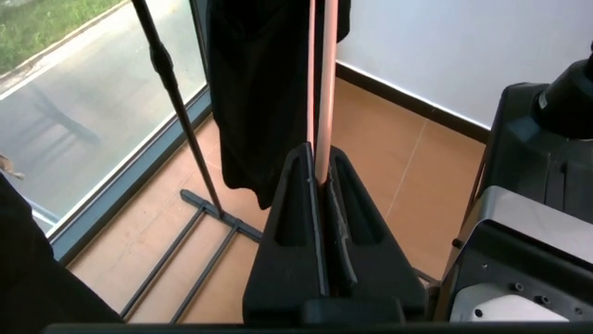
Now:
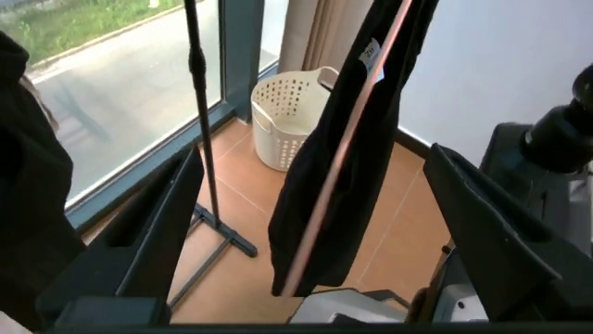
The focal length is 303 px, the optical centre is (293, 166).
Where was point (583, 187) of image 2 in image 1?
out of view
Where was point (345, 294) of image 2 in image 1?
hidden
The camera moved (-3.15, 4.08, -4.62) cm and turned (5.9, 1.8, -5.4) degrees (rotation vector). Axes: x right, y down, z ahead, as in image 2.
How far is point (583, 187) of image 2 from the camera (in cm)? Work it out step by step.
Same point in image 1: out of view, so can't triangulate
Depth ≈ 44.8 cm
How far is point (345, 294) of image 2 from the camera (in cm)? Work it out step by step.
Same point in image 1: hidden, so can't triangulate
Depth ≈ 98.4 cm
